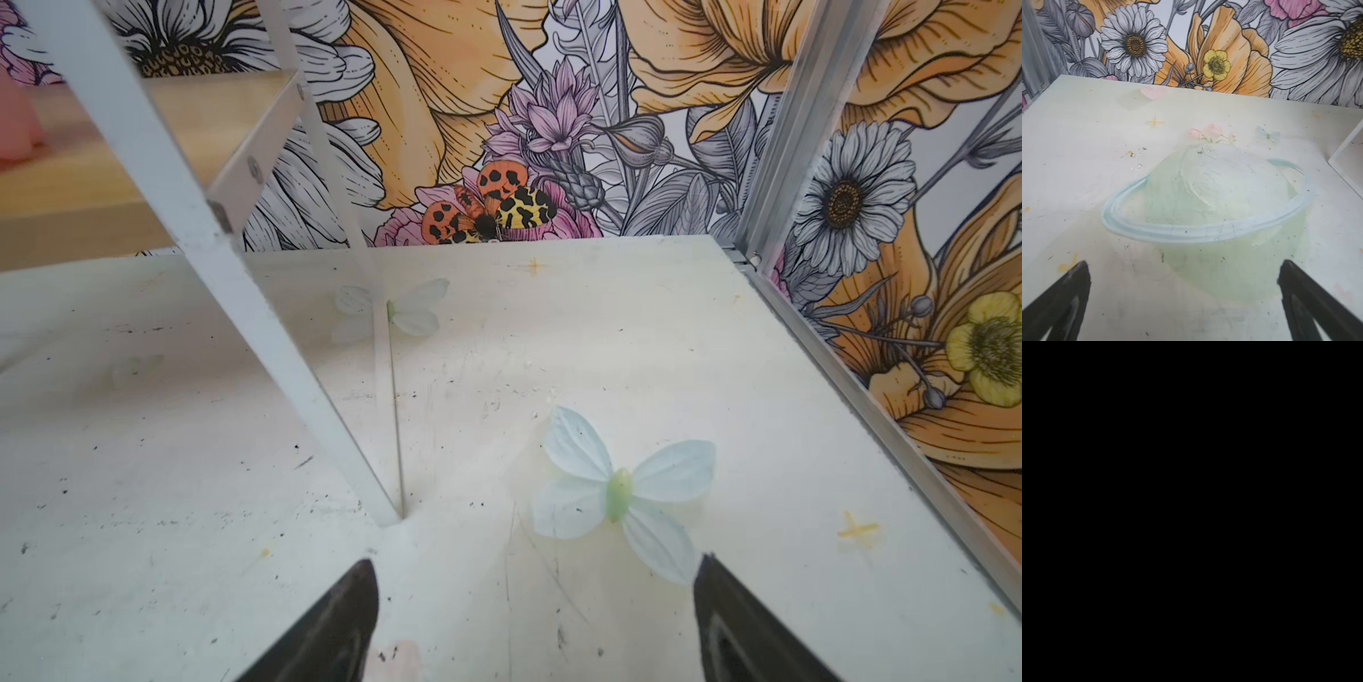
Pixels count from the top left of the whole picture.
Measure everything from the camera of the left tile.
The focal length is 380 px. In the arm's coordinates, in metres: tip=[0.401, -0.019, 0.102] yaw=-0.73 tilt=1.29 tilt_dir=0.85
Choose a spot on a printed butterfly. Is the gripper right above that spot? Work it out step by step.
Printed butterfly: at (620, 494)
Spot straight below the gripper: (536, 672)
Error right in the picture: about 0.048 m
Error up in the picture: about 0.077 m
Picture right, in the arm's axes = (cos(yaw), sin(yaw)) = (cos(-0.73), sin(-0.73)) = (0.745, -0.667)
Picture up, in the arm's axes = (-sin(yaw), cos(yaw)) = (0.667, 0.745)
Move = error right * picture right + error up * picture up = 0.048 * (0.745, -0.667) + 0.077 * (0.667, 0.745) = (0.087, 0.025) m
Goal = tip + move = (0.401, -0.019) + (0.087, 0.025) = (0.488, 0.006) m
Length of the move = sqrt(0.087^2 + 0.025^2) = 0.091 m
Lined up (within 0.02 m)? 0.091 >= 0.02, so no
